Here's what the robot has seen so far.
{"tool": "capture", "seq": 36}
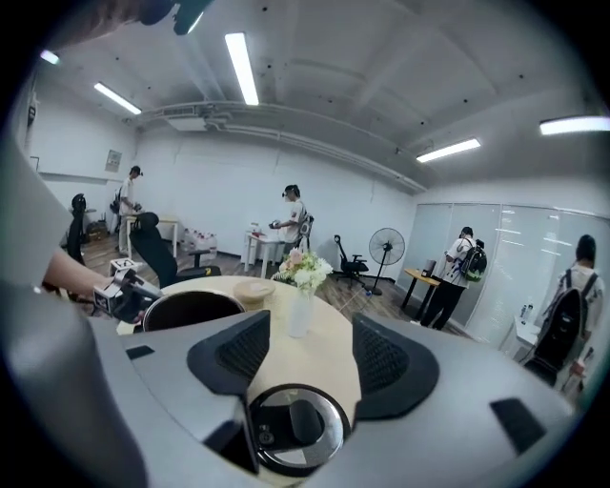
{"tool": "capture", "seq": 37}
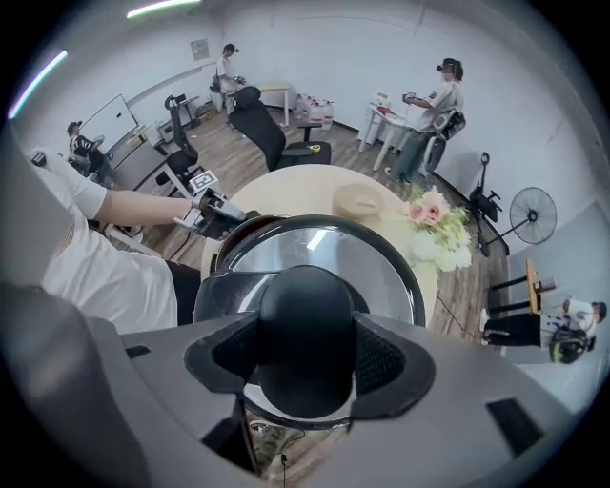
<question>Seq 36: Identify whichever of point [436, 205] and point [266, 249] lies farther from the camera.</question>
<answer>Of point [436, 205] and point [266, 249], the more remote from the camera is point [436, 205].</answer>
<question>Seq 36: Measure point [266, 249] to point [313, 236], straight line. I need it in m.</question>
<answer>The segment joining point [266, 249] and point [313, 236] has a length of 1.42 metres.</answer>
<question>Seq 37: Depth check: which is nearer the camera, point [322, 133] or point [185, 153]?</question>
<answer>Of point [322, 133] and point [185, 153], the one in front from the camera's view is point [185, 153].</answer>
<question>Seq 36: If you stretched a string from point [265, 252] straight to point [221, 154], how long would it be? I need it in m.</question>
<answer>Taking depth into account, point [265, 252] and point [221, 154] are 2.66 metres apart.</answer>
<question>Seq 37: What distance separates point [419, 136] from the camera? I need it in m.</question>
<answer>Point [419, 136] has a depth from the camera of 1.27 metres.</answer>
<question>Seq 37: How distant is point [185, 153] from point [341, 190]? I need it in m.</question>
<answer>Point [341, 190] and point [185, 153] are 1.80 metres apart.</answer>
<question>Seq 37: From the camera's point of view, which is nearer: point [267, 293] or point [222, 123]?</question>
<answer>Measured from the camera, the closer of point [267, 293] and point [222, 123] is point [267, 293].</answer>
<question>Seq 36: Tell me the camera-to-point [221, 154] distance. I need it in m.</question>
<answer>The distance from the camera to point [221, 154] is 2.78 metres.</answer>
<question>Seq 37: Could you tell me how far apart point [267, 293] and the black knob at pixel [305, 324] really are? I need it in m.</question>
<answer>Measured point to point, point [267, 293] and the black knob at pixel [305, 324] are 0.03 metres apart.</answer>
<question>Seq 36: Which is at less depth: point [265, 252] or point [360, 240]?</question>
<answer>Checking point [265, 252] against point [360, 240], the one with less depth is point [265, 252].</answer>
